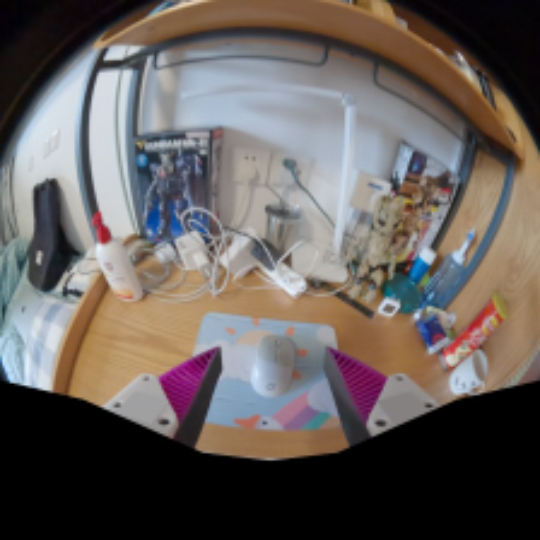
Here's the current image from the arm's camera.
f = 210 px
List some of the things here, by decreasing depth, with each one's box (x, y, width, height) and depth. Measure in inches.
white desk lamp: [181, 84, 176, 198], 19.8 in
metal cup: [265, 205, 36, 48], 17.5 in
white power strip: [258, 263, 48, 36], 17.0 in
robot model figure: [347, 195, 60, 109], 16.9 in
blue snack packet: [415, 313, 36, 41], 15.3 in
robot model figure: [142, 149, 60, 90], 15.2 in
Gundam model box: [133, 128, 89, 115], 15.0 in
white pump bottle: [92, 212, 50, 89], 12.2 in
blue mouse pad: [193, 313, 147, 119], 11.2 in
white computer mouse: [251, 335, 46, 63], 10.9 in

